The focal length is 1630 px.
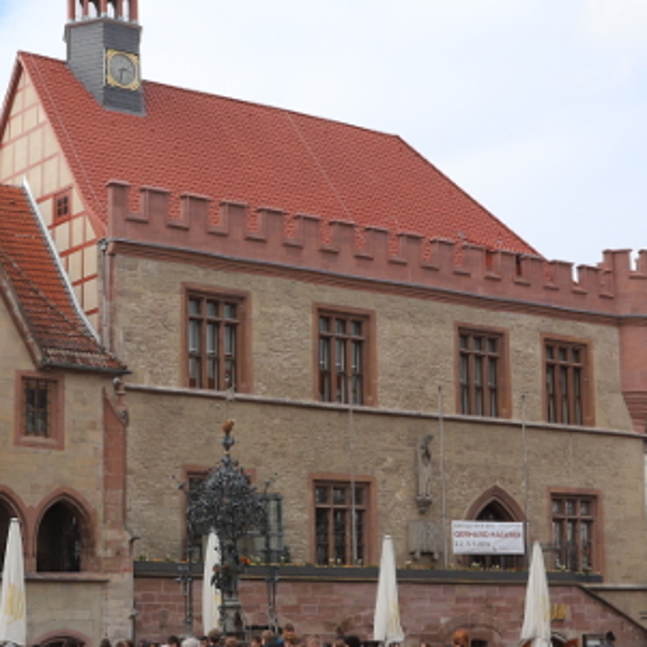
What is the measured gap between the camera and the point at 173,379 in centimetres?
3838

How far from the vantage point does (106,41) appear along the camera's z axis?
44771 mm

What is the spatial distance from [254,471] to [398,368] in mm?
5570

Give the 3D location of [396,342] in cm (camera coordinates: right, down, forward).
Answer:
(193, 51, 4291)

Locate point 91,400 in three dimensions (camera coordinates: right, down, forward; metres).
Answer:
(-5.06, 1.69, 35.62)

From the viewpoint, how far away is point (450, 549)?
138ft

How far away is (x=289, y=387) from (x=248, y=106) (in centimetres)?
1156

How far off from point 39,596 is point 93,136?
13.7 metres

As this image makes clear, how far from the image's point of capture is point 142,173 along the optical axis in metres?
42.2

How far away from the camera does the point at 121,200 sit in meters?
38.4

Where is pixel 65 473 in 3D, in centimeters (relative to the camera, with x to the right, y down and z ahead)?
(-549, 320, 3473)

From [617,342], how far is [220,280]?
1386cm

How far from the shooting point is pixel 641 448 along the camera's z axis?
47701mm

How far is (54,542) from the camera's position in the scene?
36.0 meters

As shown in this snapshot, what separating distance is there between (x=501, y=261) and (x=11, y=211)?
13.7 metres

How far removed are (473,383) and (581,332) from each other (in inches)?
174

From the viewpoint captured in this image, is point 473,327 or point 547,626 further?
point 473,327

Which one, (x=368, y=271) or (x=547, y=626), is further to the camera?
(x=368, y=271)

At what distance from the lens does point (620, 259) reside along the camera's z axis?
48255 mm

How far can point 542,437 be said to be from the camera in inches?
1781

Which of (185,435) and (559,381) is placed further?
(559,381)
